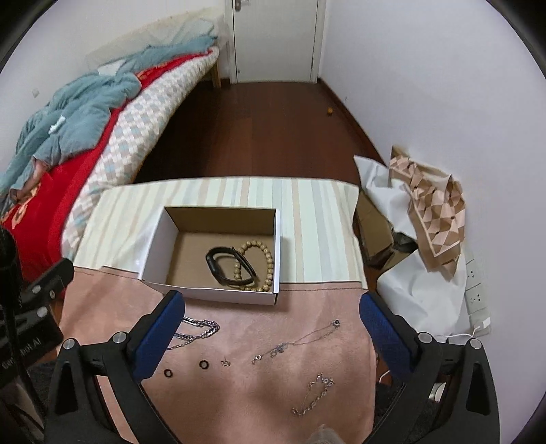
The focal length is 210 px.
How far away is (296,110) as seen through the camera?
146.1cm

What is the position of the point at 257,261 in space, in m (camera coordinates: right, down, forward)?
(-0.021, 0.045, 0.326)

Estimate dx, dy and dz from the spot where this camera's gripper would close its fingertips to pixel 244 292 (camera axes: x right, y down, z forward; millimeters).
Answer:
(-32, 32, 104)

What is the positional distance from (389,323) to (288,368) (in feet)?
0.748

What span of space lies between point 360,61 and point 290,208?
1.375 meters

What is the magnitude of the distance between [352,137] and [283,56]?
1.249 meters

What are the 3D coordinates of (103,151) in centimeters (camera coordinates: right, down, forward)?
(-51.4, -24.6, 45.4)

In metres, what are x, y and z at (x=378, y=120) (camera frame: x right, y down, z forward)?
(0.638, -0.663, 1.000)

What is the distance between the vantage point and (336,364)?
0.245 m

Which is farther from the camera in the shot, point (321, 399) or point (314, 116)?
point (314, 116)

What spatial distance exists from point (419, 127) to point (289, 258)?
0.873m

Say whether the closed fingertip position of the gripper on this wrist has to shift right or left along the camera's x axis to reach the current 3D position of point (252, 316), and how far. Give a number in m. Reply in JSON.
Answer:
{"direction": "left", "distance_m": 0.029}

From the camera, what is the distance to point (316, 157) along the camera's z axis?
45.31 inches

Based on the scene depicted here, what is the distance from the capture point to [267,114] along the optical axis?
1.414 meters

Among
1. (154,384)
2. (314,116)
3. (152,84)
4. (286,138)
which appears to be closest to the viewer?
(154,384)

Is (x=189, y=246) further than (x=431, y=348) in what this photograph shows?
Yes

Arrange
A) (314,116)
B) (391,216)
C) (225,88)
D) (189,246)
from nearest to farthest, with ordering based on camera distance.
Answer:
1. (189,246)
2. (391,216)
3. (314,116)
4. (225,88)

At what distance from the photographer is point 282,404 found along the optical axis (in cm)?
21.5

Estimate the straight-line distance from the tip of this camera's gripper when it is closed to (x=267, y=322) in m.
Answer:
0.175

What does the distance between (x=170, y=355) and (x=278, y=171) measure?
98.5 cm

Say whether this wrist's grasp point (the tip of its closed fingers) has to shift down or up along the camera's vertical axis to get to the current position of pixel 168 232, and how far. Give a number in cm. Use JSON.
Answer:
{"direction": "up", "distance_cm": 3.5}

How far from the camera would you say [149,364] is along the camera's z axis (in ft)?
0.199

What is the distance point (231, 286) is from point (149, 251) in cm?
13.0

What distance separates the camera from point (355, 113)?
4.194 feet

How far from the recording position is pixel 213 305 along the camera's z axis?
11.38 inches

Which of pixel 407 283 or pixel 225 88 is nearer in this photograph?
pixel 407 283

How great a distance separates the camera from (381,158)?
3.484ft
